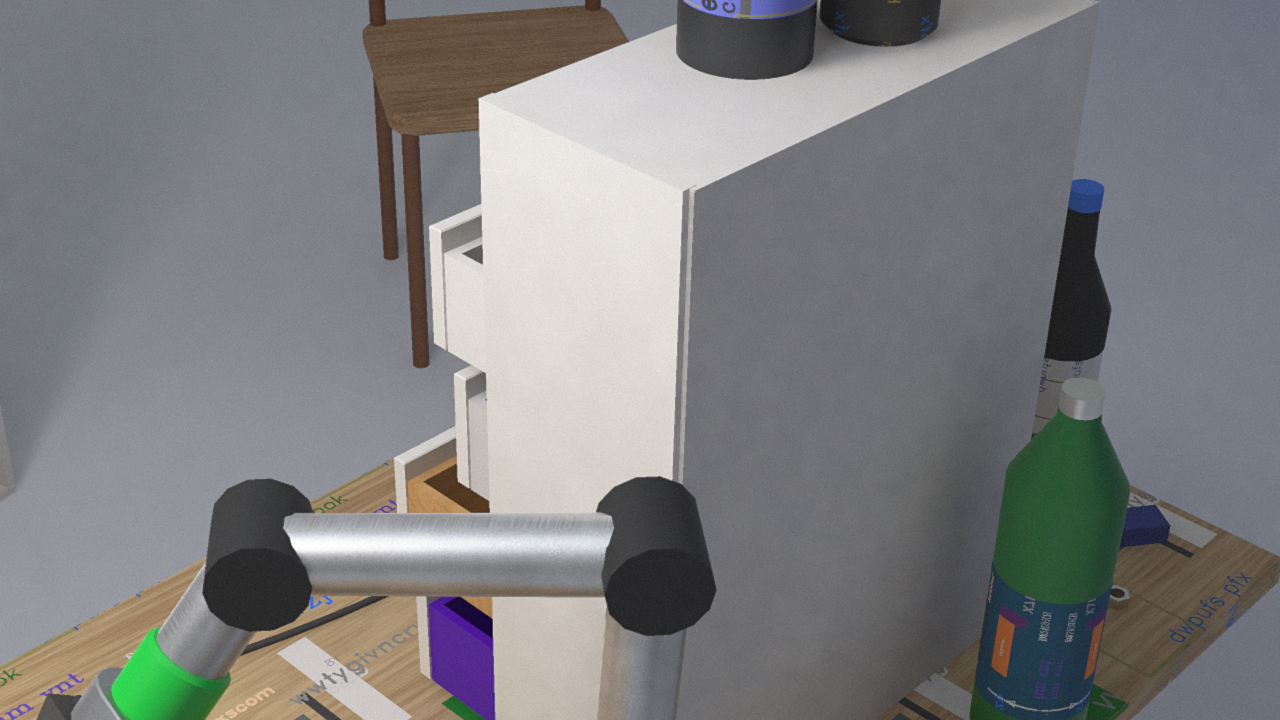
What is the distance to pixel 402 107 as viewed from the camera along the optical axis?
298.3cm

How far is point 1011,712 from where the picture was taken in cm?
142.9

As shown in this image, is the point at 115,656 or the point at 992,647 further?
the point at 115,656

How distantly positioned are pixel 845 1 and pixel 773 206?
0.182 meters

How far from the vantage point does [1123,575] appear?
1642mm

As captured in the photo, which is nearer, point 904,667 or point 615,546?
point 615,546

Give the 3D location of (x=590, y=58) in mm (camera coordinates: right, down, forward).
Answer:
(-31, -190, 1196)

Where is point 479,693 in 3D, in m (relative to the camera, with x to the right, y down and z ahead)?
(-0.123, 0.255, 1.450)

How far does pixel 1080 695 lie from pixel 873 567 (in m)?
0.195

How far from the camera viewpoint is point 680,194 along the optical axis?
3.430ft

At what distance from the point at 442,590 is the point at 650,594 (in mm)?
115

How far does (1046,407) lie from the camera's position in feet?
5.516

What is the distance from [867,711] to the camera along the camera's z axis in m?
1.467

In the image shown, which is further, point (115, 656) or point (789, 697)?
point (115, 656)

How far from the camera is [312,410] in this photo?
3079 mm

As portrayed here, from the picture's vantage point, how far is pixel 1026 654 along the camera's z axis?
1.396 metres

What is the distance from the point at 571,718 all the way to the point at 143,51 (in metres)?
3.291
